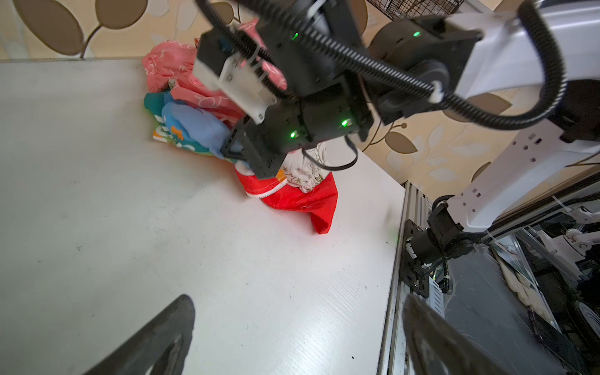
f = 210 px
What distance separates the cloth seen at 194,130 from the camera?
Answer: 12.8 in
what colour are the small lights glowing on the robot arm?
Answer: the small lights are green.
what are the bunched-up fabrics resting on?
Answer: they're resting on the white table top.
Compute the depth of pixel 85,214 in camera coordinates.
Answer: 9.7 in
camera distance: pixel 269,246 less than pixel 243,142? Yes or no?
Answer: No
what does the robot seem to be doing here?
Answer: handling a pile of cloths
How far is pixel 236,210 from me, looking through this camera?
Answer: 13.6 in
